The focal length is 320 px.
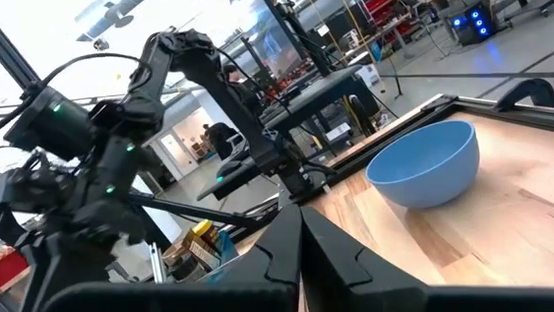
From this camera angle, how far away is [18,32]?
10.555 feet

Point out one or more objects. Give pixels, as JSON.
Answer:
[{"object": "round blue bowl", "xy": [423, 163]}]

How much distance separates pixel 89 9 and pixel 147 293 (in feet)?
13.922

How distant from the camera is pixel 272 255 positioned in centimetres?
6.8

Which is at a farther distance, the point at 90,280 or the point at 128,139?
the point at 128,139

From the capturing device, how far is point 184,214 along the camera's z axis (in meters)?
0.735

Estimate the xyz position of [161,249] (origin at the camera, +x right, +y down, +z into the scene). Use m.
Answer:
(-0.278, 0.225, 0.756)

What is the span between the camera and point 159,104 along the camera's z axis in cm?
42.5

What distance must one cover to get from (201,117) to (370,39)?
121.94 inches

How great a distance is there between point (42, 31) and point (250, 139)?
379.1 cm

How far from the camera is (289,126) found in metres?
1.180

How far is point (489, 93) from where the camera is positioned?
9.230 feet

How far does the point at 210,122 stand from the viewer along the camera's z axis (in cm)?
459.4

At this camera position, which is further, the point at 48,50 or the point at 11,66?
the point at 48,50

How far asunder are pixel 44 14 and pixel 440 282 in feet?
13.850

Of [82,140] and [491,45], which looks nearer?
[82,140]

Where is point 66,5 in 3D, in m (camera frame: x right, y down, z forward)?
(-2.210, -1.578, 3.321)

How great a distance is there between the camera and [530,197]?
1.137 feet
